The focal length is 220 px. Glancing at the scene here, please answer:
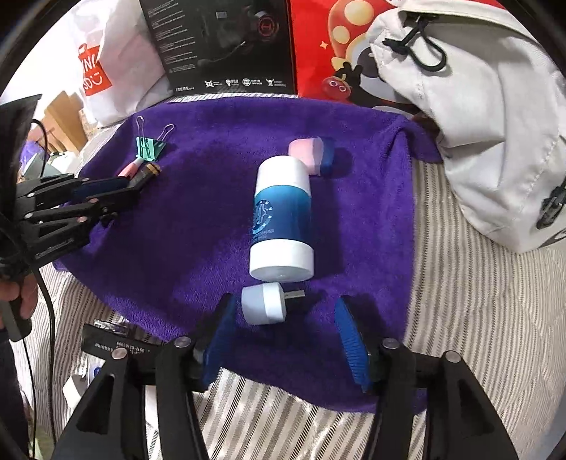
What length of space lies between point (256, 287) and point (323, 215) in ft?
0.234

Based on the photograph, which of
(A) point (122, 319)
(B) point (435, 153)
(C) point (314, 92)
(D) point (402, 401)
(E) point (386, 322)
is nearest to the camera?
(D) point (402, 401)

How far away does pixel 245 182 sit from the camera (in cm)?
17.7

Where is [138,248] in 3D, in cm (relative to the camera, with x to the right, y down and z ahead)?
(-12.4, 1.5, 16.1)

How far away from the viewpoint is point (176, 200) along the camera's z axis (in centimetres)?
17.9

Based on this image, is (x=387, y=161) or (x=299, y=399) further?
(x=387, y=161)

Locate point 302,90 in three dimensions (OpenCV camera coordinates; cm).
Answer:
(2.2, -16.9, 23.1)

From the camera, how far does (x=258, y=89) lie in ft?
0.842

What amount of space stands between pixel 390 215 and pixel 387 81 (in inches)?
4.21

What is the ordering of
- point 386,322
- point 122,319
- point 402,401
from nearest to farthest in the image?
point 402,401, point 386,322, point 122,319

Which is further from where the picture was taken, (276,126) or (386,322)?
(276,126)

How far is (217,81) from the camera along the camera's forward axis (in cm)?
25.7

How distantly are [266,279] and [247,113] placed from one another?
162mm

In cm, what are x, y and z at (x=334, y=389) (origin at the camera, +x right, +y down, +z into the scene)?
(2.9, 8.9, 9.9)

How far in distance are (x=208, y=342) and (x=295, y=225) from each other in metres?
0.072

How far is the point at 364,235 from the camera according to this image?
145 mm

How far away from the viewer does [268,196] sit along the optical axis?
4.98 inches

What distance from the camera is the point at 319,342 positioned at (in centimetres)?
11.7

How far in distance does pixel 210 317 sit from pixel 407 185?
5.37 inches

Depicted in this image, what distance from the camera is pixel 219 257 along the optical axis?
149 millimetres

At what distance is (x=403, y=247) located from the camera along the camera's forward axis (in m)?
0.109

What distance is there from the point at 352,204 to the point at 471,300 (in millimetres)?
122
